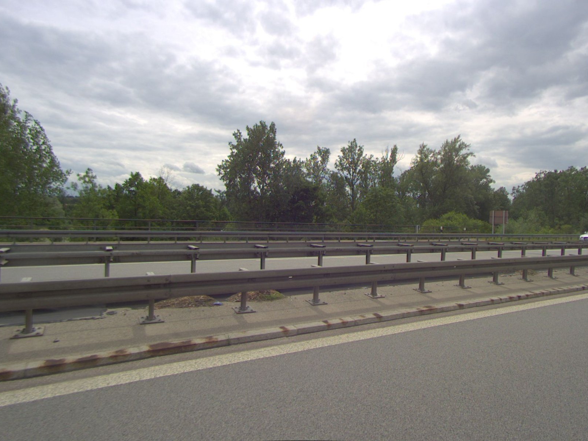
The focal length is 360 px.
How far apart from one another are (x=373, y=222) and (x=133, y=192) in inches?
1847

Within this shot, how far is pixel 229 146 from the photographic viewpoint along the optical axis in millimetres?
58229

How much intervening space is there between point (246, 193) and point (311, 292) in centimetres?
4756

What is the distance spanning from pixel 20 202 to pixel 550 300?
47880 mm

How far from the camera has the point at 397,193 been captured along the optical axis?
232 ft

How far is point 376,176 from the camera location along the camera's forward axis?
2930 inches

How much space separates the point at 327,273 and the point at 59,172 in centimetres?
5261

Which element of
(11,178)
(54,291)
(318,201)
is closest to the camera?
(54,291)

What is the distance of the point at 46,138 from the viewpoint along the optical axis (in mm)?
45218

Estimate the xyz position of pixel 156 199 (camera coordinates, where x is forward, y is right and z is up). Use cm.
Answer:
(7069, -2643, 397)

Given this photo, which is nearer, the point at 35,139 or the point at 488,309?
the point at 488,309

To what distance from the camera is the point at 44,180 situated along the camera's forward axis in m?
44.8

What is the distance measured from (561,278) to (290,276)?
28.7ft

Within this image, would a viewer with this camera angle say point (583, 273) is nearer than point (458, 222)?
Yes

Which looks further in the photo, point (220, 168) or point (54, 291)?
point (220, 168)

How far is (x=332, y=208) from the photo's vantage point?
59.9 meters

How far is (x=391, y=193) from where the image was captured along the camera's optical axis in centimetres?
5864

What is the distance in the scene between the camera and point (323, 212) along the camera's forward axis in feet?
197

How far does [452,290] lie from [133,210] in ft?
243

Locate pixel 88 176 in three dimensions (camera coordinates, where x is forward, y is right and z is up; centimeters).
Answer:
(5116, -2844, 590)

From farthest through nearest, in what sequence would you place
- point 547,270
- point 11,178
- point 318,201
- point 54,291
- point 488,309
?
point 318,201
point 11,178
point 547,270
point 488,309
point 54,291

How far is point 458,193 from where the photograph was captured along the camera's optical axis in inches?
2626

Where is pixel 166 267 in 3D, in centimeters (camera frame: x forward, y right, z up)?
(892, -310, -111)
